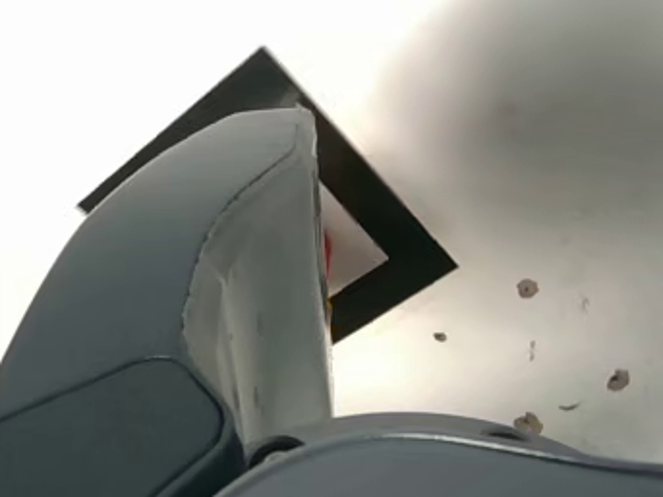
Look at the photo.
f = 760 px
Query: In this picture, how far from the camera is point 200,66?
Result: 9.7 in.
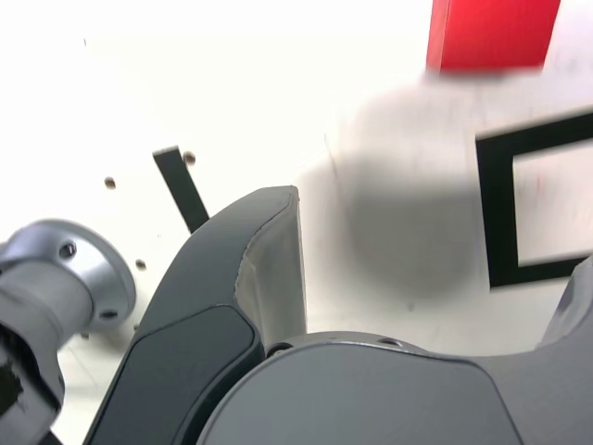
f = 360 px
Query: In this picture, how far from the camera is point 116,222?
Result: 10.4 in.
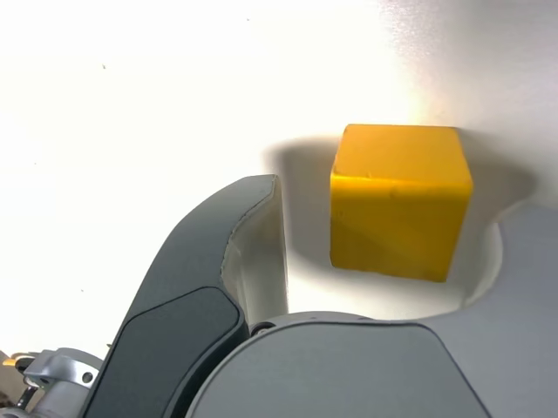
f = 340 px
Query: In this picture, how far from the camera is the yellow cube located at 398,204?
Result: 4.0 in.
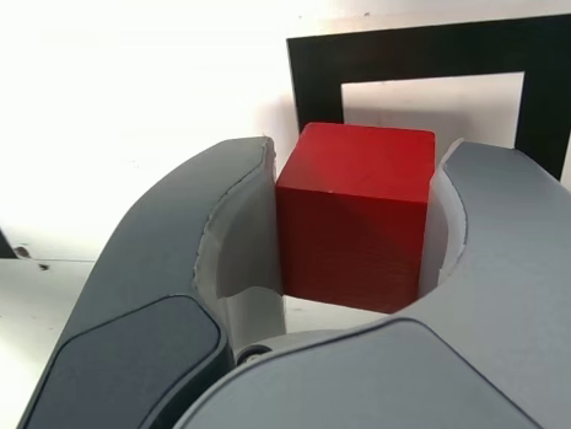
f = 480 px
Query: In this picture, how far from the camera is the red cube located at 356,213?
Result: 4.6 in.
